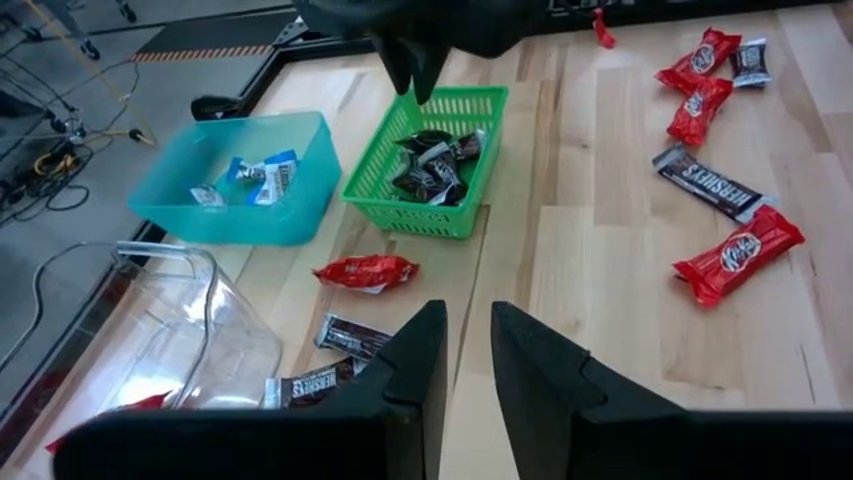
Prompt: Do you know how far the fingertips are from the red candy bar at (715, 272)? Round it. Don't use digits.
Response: twenty-six centimetres

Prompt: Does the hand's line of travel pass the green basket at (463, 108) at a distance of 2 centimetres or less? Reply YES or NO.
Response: NO

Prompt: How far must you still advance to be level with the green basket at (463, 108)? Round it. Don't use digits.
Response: thirty-five centimetres

